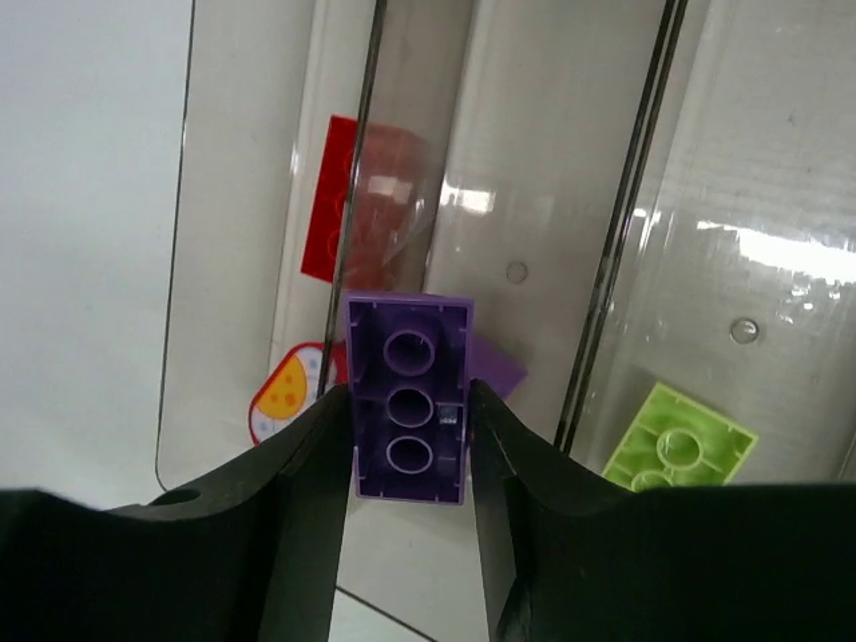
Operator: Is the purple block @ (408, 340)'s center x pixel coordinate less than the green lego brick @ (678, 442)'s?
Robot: yes
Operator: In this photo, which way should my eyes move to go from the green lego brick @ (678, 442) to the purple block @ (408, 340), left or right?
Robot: left
